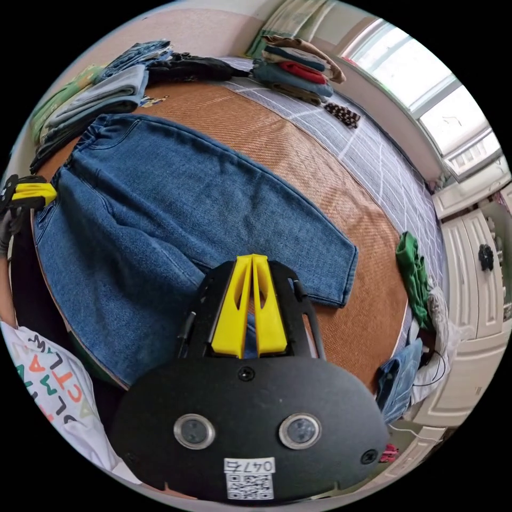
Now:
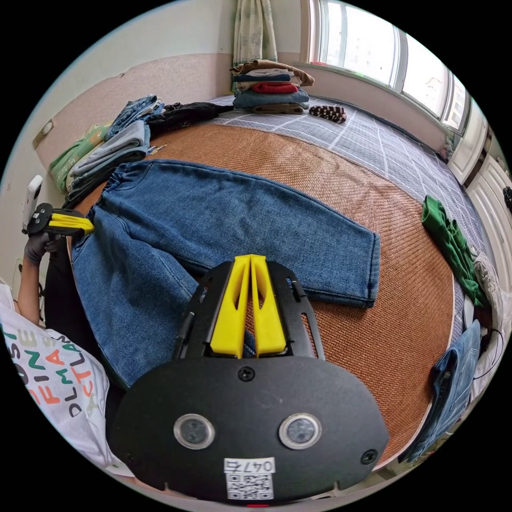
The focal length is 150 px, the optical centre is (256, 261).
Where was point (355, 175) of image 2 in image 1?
[356, 196]
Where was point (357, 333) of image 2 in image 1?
[332, 338]
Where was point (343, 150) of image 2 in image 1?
[350, 163]
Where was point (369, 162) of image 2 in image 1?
[368, 183]
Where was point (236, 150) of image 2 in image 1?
[249, 131]
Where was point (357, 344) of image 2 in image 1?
[330, 347]
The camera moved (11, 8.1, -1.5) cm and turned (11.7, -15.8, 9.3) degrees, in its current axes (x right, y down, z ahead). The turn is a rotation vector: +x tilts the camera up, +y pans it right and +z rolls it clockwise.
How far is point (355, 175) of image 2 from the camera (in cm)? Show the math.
In image 1: (356, 196)
Lens distortion: too large to triangulate
Estimated depth: about 42.2 cm
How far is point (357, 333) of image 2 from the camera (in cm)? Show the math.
In image 1: (332, 338)
Lens distortion: too large to triangulate
Estimated depth: about 23.2 cm
